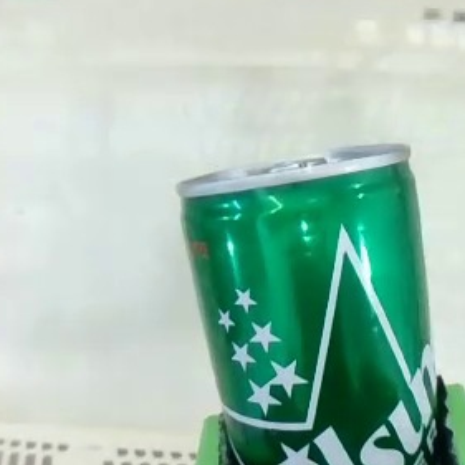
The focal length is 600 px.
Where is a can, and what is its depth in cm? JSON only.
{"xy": [303, 247], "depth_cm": 10.5}
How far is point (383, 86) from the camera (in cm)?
34.6
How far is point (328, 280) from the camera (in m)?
0.106
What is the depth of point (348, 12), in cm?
20.3
